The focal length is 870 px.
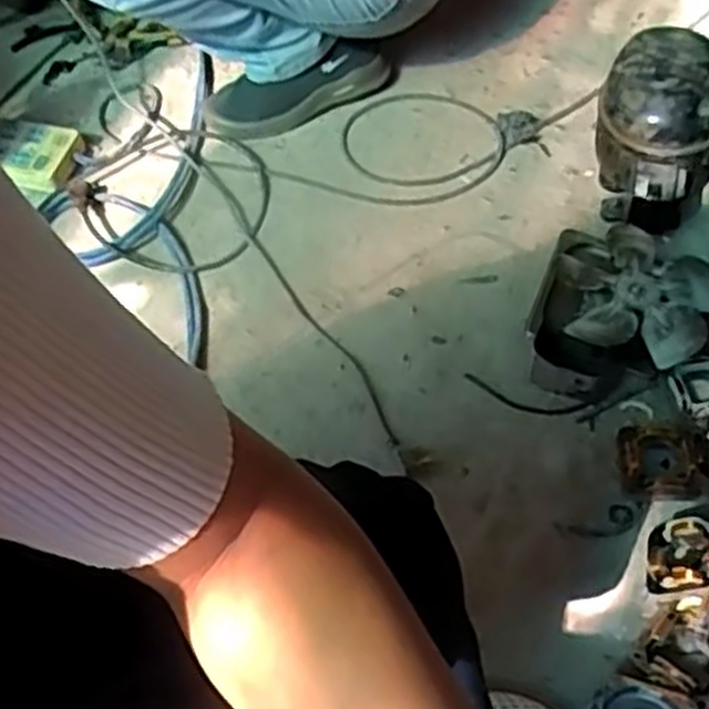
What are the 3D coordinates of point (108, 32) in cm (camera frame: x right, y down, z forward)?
(-37.6, -49.0, 133.2)

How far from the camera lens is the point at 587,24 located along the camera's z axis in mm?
1308

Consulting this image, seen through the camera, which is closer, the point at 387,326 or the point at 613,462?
the point at 613,462

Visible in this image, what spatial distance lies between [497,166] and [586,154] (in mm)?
118

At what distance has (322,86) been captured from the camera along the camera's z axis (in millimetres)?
1199

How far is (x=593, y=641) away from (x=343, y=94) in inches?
30.87

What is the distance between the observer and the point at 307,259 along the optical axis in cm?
108.1

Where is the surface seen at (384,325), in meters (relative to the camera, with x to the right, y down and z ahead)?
(0.036, -0.035, 1.024)

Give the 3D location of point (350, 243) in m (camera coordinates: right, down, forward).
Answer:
(-0.005, -0.141, 1.100)

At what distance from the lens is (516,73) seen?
1.244 meters

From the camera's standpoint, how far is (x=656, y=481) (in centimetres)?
89.5

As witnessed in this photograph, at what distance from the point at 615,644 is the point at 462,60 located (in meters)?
0.838

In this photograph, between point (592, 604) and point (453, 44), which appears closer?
point (592, 604)

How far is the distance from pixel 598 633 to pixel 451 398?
292 mm

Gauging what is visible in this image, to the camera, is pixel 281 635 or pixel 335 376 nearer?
pixel 281 635

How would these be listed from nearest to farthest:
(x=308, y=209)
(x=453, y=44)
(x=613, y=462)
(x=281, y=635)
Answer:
(x=281, y=635)
(x=613, y=462)
(x=308, y=209)
(x=453, y=44)

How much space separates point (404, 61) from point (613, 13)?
323mm

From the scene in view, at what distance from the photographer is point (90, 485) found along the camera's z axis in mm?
267

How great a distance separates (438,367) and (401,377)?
47 mm

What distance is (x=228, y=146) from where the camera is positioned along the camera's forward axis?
1.196 metres

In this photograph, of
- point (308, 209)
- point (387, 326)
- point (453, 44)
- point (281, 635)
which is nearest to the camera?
point (281, 635)

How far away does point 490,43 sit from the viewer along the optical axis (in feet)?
4.232

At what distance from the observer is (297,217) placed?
1136 mm
